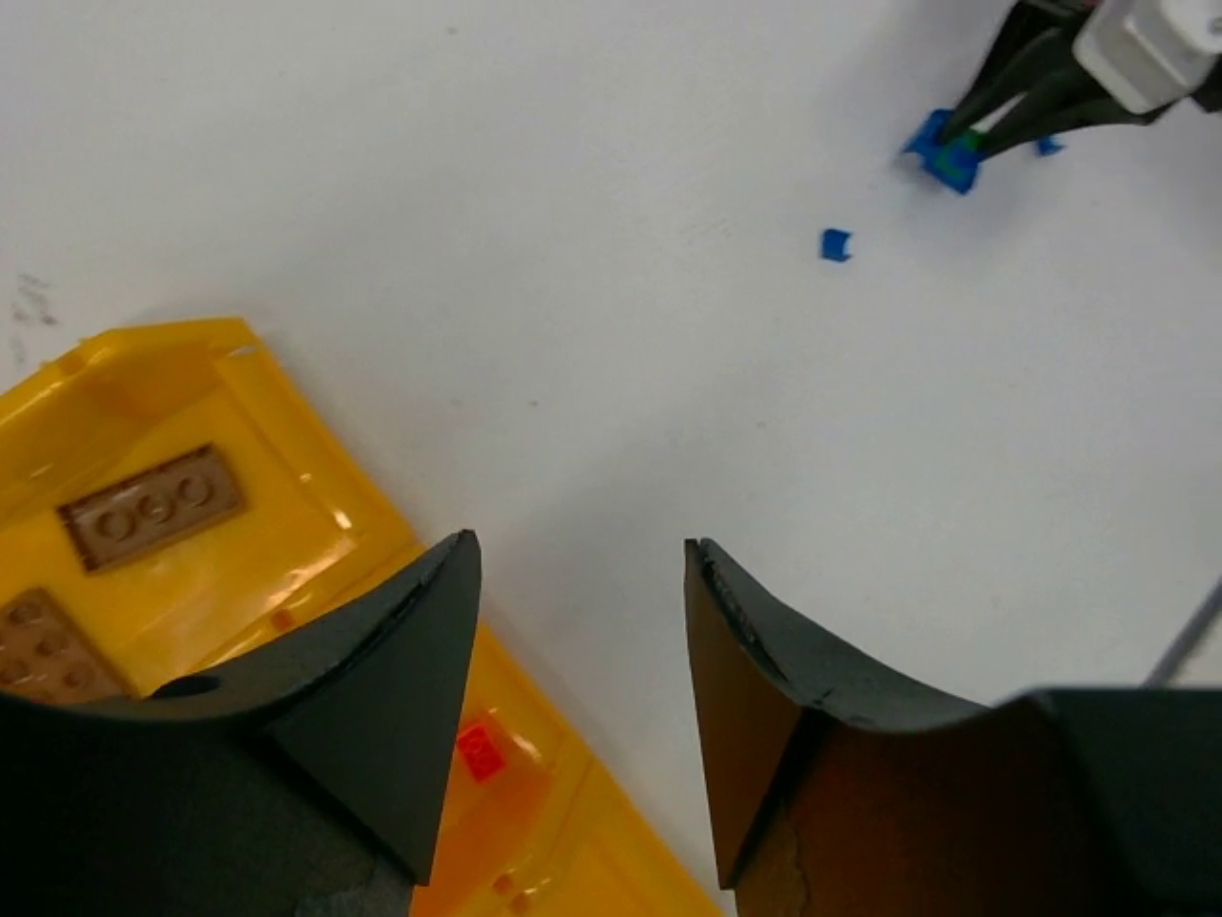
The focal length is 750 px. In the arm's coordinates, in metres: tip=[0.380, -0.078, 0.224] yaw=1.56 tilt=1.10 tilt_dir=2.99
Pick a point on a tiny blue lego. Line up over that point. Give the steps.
Tiny blue lego: at (951, 163)
Going straight down, the gripper lands at: (476, 588)
Gap right in the image: about 0.265 m
Gap up in the image: about 0.254 m
Image right, in the arm's axes = (cos(yaw), sin(yaw)) = (cos(1.56), sin(1.56)) = (0.011, 1.000)
Image up, in the arm's axes = (-sin(yaw), cos(yaw)) = (-1.000, 0.011)
Move = gap right * image right + gap up * image up = 0.265 * (0.011, 1.000) + 0.254 * (-1.000, 0.011) = (-0.251, 0.268) m
New position = tip + move = (0.380, -0.078) + (-0.251, 0.268) = (0.129, 0.190) m
Distance to move = sqrt((-0.251)^2 + 0.268^2) = 0.367 m
Lined up to begin with (within 0.02 m)? 0.367 >= 0.02, so no
